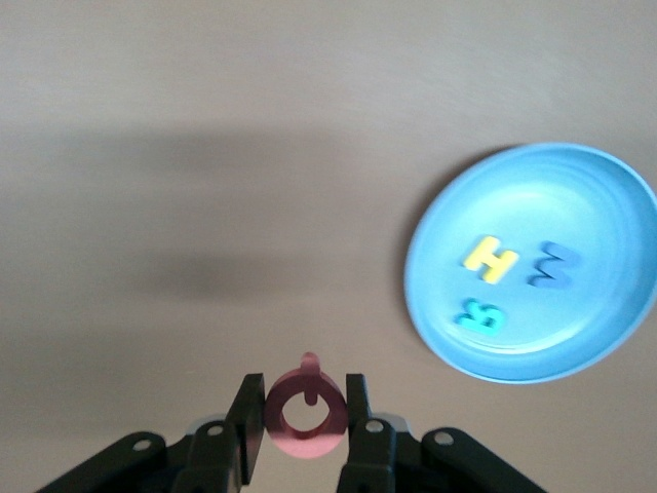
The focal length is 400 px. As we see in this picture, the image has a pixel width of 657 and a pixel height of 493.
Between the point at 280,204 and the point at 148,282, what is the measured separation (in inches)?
5.18

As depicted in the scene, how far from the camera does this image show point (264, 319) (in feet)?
1.123

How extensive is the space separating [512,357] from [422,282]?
110 mm

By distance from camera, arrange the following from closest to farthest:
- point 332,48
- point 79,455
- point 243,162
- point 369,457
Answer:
point 369,457, point 332,48, point 243,162, point 79,455

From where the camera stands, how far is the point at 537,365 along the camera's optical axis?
339 mm

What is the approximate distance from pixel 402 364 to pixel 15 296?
0.339 m

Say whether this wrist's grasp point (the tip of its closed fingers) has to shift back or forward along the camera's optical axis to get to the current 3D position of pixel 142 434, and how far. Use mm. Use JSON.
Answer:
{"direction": "back", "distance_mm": 54}

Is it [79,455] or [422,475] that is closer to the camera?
[422,475]

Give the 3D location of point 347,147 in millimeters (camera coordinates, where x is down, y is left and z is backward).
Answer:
(-76, -13, -300)

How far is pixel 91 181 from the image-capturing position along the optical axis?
1.004 ft

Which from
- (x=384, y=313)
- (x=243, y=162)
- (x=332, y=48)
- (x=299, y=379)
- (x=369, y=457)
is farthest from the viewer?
(x=384, y=313)

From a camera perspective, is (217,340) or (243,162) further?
(217,340)

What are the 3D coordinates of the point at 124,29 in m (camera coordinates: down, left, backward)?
(-0.153, 0.144, -0.275)

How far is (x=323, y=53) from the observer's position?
11.05 inches

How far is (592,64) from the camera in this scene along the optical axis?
0.284 m

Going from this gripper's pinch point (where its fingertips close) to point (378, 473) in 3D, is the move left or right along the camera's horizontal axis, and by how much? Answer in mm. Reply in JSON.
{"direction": "right", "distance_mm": 22}

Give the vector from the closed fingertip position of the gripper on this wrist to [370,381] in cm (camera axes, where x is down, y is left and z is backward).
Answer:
(6.2, -4.7, -19.8)

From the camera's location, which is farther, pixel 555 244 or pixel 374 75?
pixel 555 244

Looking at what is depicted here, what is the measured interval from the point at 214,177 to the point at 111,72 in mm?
101

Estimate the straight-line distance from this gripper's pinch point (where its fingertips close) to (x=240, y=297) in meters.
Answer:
0.185

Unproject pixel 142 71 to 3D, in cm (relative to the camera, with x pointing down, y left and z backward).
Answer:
(-12.7, 13.6, -28.3)

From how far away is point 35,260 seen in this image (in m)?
0.325

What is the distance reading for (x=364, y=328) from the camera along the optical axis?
345 mm

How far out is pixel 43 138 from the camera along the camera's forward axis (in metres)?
0.296

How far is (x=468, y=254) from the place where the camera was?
0.318m

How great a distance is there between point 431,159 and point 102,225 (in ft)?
0.871

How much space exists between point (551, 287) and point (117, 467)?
0.327 m
